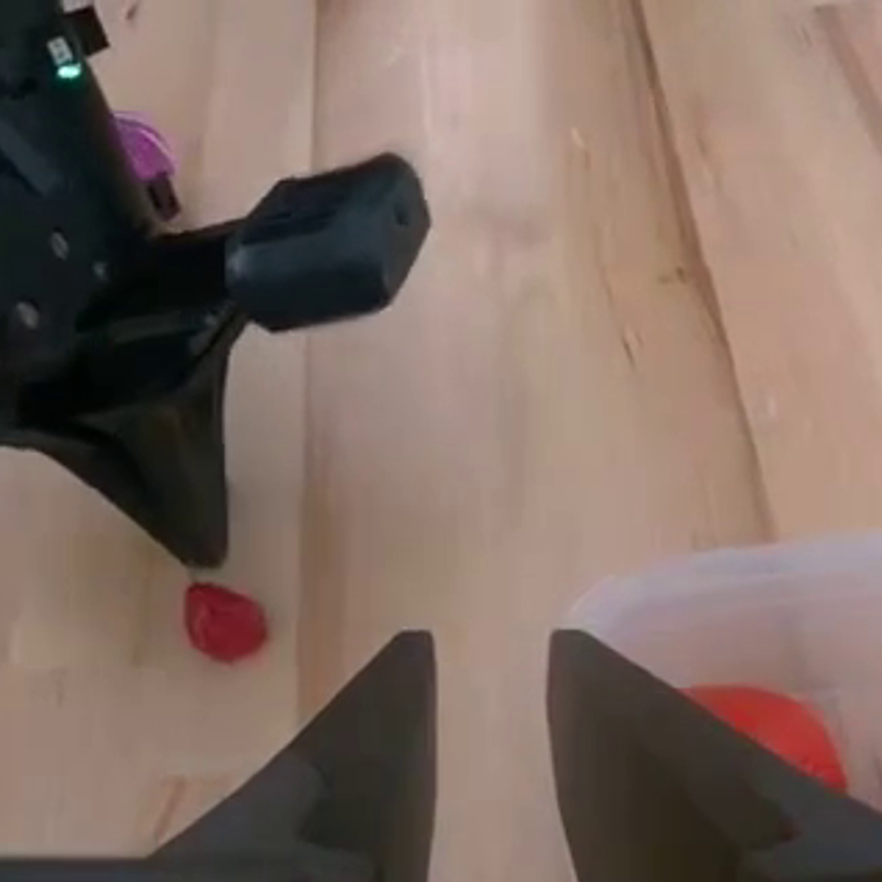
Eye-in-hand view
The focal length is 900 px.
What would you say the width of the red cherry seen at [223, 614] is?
About 0.9 inches
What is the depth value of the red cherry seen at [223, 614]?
About 10.4 inches
